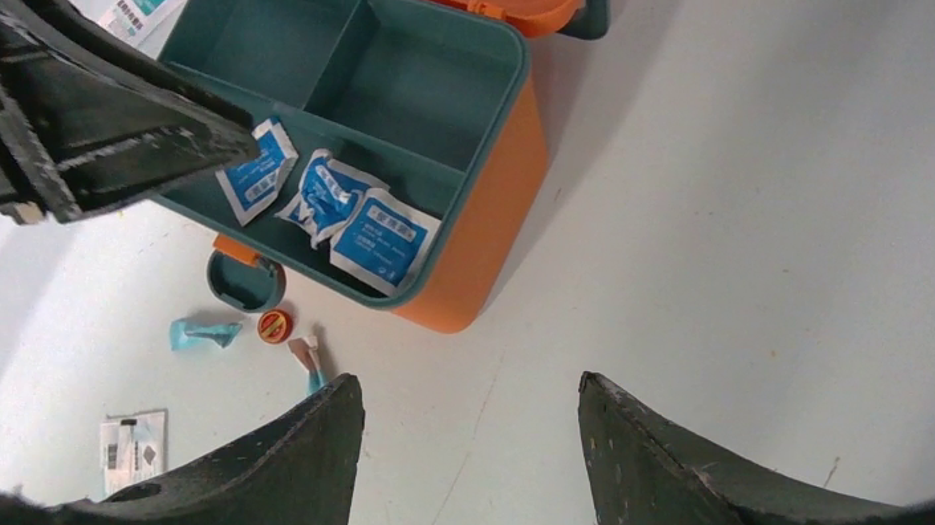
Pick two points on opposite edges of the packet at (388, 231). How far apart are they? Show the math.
Real span: about 4.7 cm
Edges: (362, 281), (404, 204)
Span in pixels = sqrt((404 - 362)^2 + (281 - 204)^2) = 88 px
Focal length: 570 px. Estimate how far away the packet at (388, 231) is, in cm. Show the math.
Depth = focal length * real span / span in pixels = 570 * 4.7 / 88 = 30.4 cm
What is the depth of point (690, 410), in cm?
35.2
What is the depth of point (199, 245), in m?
0.461
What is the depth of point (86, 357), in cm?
47.1
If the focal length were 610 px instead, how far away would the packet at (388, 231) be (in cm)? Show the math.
Depth = focal length * real span / span in pixels = 610 * 4.7 / 88 = 32.6 cm
